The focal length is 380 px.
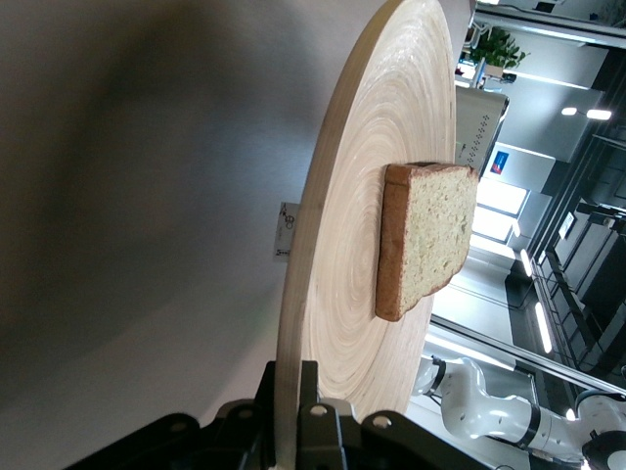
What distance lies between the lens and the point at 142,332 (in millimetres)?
201

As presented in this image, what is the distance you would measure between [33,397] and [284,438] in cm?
10.2

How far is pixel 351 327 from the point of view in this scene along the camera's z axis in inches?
10.23

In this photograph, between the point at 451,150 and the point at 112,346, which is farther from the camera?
the point at 451,150

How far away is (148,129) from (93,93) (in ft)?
0.10

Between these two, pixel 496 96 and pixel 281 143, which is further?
pixel 496 96

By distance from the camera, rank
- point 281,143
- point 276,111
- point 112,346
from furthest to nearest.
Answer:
point 281,143 → point 276,111 → point 112,346

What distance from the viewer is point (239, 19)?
18.8 centimetres

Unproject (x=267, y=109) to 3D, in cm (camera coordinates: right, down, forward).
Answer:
(-3.1, -8.4, 24.5)

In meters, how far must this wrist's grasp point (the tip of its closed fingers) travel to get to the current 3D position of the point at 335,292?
0.07

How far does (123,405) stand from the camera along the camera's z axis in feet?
0.68

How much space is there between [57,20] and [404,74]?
0.17 meters

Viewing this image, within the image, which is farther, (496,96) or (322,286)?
(496,96)

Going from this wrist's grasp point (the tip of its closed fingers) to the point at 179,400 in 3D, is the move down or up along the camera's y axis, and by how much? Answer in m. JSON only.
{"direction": "down", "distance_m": 0.052}

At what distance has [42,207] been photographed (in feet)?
0.41

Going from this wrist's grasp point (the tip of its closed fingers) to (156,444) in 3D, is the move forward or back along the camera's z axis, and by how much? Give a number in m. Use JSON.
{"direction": "back", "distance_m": 0.062}

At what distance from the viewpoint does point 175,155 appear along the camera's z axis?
17.9 centimetres

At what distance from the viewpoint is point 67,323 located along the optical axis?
5.93 inches

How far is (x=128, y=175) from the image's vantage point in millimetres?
156

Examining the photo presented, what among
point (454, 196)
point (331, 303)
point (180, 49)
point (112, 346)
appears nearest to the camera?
point (180, 49)

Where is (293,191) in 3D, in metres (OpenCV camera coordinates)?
(-0.019, -0.042, 0.333)

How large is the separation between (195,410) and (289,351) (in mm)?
201

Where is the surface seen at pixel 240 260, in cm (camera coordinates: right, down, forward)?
(-5.7, 1.6, 28.3)

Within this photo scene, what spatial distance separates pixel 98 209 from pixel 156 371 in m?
0.12

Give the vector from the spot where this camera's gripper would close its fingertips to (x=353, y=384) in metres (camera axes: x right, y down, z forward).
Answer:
(0.037, 0.042, 0.109)

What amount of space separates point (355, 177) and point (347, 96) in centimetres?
8.1

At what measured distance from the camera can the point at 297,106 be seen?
0.28m
